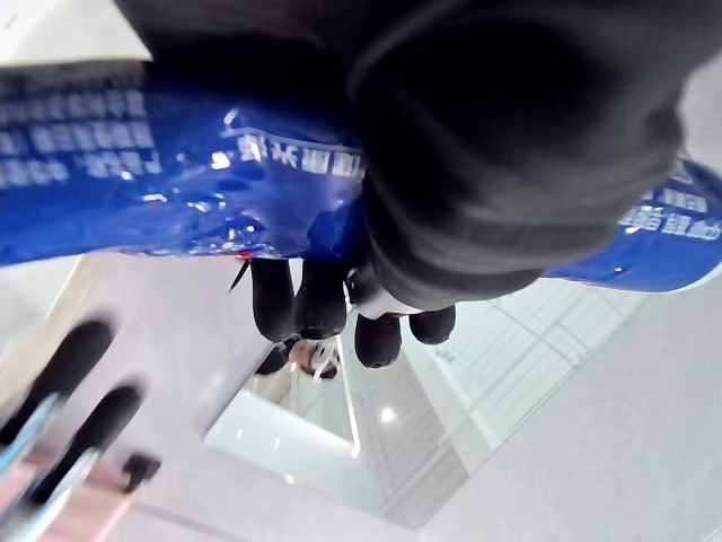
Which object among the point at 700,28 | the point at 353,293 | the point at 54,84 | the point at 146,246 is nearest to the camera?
the point at 700,28

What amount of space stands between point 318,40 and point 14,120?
0.058 meters

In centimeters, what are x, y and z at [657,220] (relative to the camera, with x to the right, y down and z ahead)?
(9.3, -2.0, 11.1)

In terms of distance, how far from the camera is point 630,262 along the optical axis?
0.117m

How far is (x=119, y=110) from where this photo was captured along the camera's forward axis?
0.210 feet

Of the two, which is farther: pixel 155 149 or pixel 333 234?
pixel 333 234

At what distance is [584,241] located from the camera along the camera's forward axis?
0.212 feet

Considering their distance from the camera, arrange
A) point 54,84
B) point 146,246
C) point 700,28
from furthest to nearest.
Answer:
point 146,246 → point 54,84 → point 700,28

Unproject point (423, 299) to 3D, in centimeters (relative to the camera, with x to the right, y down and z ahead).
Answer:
(1.3, 0.4, 8.7)

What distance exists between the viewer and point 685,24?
0.038 m

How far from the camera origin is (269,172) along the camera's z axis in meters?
0.082

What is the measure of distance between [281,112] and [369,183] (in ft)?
0.078

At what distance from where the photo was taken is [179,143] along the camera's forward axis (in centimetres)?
7.0

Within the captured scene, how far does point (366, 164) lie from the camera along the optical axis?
3.03 inches

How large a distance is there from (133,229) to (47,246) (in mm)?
21

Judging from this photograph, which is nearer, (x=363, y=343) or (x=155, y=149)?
(x=155, y=149)

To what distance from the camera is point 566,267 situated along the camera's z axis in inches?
4.15

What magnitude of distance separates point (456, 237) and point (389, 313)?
73 mm

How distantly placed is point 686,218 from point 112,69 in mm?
160

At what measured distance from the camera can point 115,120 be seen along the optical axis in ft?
0.214

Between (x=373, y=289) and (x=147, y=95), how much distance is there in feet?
0.243

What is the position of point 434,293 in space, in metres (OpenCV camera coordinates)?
(0.016, 0.002, 0.083)

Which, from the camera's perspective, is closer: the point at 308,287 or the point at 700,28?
the point at 700,28
